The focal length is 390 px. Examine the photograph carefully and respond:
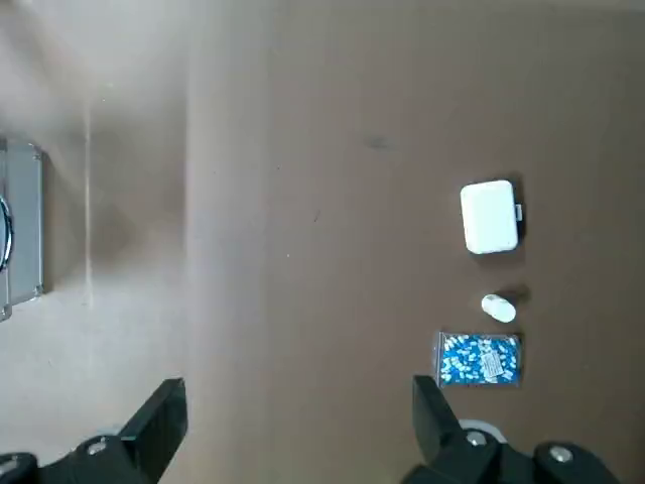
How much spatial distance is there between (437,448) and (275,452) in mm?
648

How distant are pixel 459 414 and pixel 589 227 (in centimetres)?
37.8

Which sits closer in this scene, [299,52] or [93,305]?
[299,52]

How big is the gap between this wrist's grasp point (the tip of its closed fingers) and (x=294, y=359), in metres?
0.520

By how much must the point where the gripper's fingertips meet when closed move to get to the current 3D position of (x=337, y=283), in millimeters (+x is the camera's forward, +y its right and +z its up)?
(487, 30, -11)

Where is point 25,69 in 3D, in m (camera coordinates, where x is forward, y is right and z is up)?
(0.618, -0.475, 0.278)

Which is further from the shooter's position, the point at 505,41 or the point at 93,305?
the point at 93,305

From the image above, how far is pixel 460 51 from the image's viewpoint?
0.609 m

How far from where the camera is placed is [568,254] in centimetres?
63.5

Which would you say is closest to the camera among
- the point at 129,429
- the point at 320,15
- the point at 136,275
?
the point at 129,429

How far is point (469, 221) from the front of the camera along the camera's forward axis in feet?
2.003

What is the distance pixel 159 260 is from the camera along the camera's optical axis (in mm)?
643

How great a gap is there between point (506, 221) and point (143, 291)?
594mm

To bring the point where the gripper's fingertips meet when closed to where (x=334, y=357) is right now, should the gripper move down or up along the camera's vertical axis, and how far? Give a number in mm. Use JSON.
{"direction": "down", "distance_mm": 136}

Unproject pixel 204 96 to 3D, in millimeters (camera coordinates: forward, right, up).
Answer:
(618, -191, 235)

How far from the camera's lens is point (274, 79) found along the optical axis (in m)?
0.615

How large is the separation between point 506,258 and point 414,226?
0.161 meters

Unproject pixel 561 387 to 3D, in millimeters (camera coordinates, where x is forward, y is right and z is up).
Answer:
(654, 403, -244)

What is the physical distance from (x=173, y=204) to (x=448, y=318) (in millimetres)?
489

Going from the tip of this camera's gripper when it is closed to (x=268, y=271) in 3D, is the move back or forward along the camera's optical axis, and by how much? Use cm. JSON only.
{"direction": "forward", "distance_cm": 48.7}

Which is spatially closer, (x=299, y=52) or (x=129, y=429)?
(x=129, y=429)

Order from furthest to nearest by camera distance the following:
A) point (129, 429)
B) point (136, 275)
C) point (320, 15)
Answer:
point (136, 275), point (320, 15), point (129, 429)

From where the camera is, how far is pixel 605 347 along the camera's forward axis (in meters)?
0.648

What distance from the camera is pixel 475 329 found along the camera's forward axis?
647mm

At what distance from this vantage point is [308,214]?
63.3 cm

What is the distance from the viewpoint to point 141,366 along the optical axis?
65.9 cm

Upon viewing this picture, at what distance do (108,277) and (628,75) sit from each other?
89.8cm
